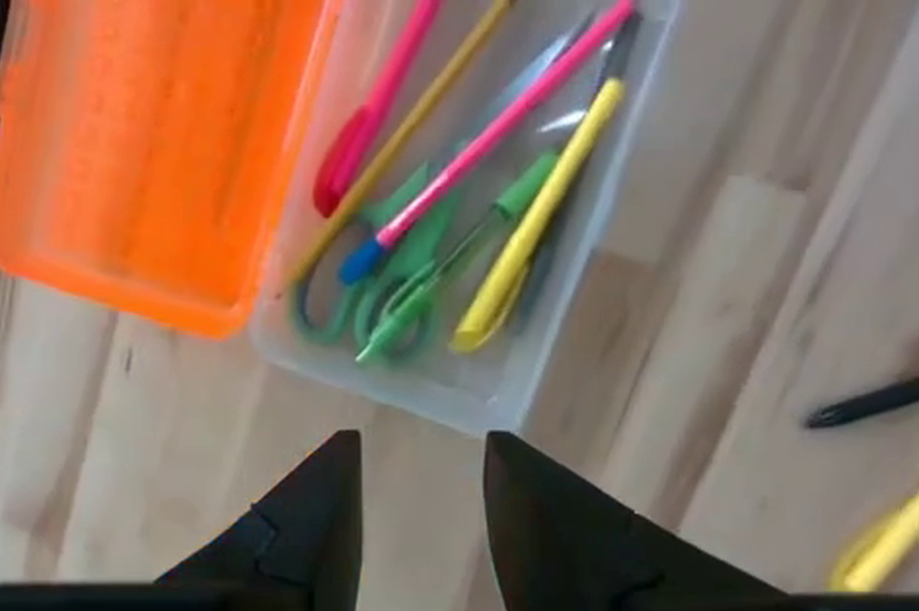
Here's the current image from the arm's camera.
The bright orange lid lands on which side, right or left, if the image is flipped side-to-side? Answer: Right
If the picture stays fixed, which way must the frame move to put the bright orange lid in the centre, left or right? Answer: Left
